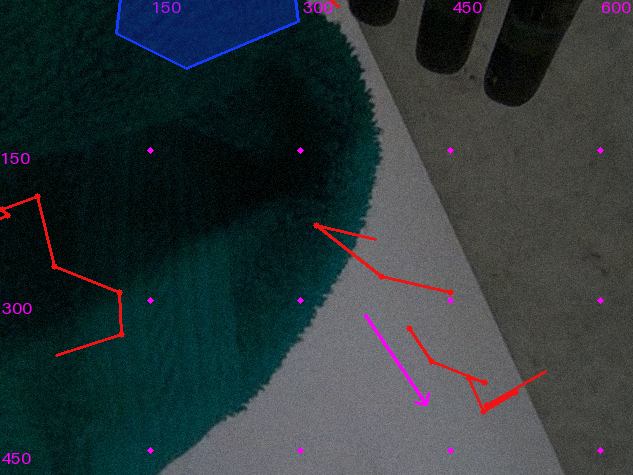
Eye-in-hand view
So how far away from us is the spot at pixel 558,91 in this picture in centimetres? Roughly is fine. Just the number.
59
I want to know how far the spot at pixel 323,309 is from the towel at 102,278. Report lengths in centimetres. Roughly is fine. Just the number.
18
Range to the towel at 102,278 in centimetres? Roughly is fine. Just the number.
15
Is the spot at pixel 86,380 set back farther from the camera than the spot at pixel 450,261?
no
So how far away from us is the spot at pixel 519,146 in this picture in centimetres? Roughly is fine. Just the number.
61
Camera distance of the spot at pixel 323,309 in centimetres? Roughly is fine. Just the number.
32
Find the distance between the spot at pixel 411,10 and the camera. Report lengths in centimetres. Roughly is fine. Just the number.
62
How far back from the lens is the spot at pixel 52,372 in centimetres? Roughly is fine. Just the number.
13
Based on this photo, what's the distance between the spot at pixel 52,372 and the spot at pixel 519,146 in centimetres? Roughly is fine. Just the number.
55
